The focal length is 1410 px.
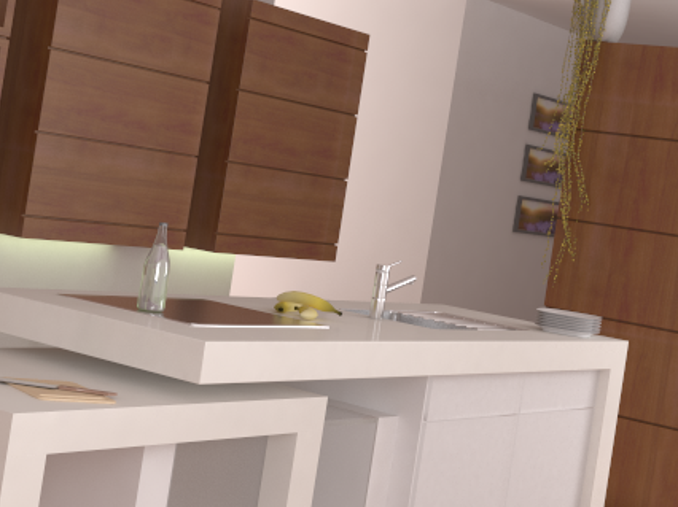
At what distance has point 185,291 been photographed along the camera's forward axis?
281 inches

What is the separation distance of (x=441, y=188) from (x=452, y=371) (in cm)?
466

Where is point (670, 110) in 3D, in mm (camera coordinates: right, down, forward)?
(1407, -608, 5873)

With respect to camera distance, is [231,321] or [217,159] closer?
[231,321]

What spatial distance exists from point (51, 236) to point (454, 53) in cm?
348

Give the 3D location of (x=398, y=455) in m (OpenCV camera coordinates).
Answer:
(0.18, 0.59, 4.18)

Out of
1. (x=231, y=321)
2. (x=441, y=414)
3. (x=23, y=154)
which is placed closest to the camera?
(x=231, y=321)

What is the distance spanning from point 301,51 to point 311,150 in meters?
0.50

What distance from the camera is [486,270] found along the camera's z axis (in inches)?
364

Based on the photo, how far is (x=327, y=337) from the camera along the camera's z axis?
12.3 ft

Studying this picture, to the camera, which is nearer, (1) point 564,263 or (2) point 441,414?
(2) point 441,414

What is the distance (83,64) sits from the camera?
596 centimetres

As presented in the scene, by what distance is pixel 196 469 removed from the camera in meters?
3.55

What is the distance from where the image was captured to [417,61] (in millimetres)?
8834

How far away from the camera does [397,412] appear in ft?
13.8

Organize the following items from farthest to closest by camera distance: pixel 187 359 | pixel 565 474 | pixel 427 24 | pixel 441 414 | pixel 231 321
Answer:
pixel 427 24, pixel 565 474, pixel 441 414, pixel 231 321, pixel 187 359

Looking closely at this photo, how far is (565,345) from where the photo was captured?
4641 mm

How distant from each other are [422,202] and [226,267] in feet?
5.95

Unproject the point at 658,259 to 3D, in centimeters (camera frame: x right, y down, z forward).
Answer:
(135, 3, 588)

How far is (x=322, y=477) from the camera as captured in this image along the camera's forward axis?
395 cm

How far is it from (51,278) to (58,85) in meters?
1.01

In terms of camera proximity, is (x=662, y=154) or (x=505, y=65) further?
(x=505, y=65)

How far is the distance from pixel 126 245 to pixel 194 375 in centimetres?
304
